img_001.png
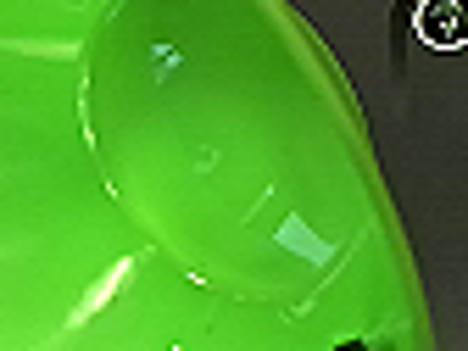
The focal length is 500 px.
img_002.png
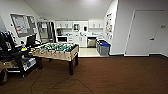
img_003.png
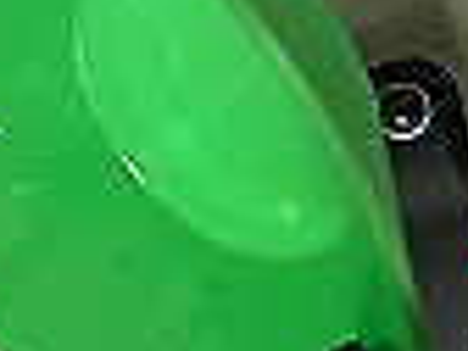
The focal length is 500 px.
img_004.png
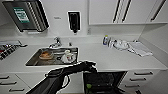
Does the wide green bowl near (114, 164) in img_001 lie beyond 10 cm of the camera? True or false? true
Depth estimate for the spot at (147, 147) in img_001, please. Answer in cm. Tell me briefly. About 18.4 cm.
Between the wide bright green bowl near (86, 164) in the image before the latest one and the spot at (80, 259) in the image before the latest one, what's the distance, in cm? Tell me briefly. 3.8 cm
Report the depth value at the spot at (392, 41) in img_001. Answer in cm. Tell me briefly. Depth: 41.3 cm.
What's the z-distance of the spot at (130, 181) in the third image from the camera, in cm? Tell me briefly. Approximately 22.0 cm.
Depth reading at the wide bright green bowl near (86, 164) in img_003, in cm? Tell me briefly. 21.7 cm, roughly.
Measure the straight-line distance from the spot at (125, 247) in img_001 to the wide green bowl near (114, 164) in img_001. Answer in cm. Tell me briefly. About 3.1 cm, straight-line.
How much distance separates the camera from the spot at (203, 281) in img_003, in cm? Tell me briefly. Estimated at 20.9 cm.
